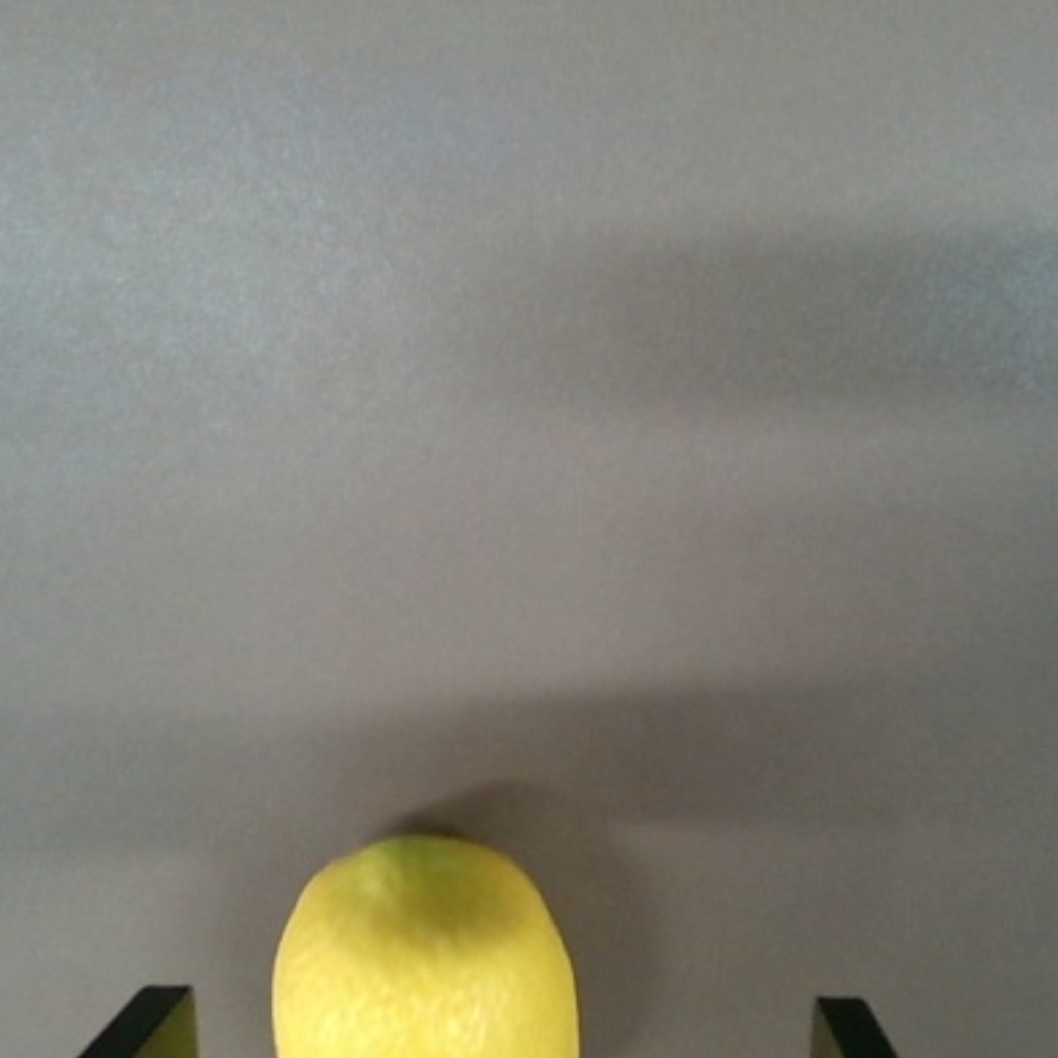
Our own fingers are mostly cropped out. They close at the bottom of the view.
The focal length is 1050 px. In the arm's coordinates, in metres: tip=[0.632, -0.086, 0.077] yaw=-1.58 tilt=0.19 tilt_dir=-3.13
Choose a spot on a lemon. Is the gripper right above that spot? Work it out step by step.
Lemon: at (421, 992)
Going straight down, the gripper lands at: (516, 914)
Offset right in the picture ≈ -0.017 m
Offset up in the picture ≈ -0.007 m
Picture right, in the arm's axes = (cos(yaw), sin(yaw)) = (cos(-1.58), sin(-1.58)) = (-0.009, -1.000)
Picture up, in the arm's axes = (-sin(yaw), cos(yaw)) = (1.000, -0.009)
Move = offset right · picture right + offset up · picture up = -0.017 · (-0.009, -1.000) + (-0.007) · (1.000, -0.009) = (-0.007, 0.017) m
Goal = tip + move = (0.632, -0.086) + (-0.007, 0.017) = (0.625, -0.069) m
Length of the move = √((-0.007)² + 0.017²) = 0.018 m
Lined up (within 0.02 m)? 0.018 < 0.02, so yes
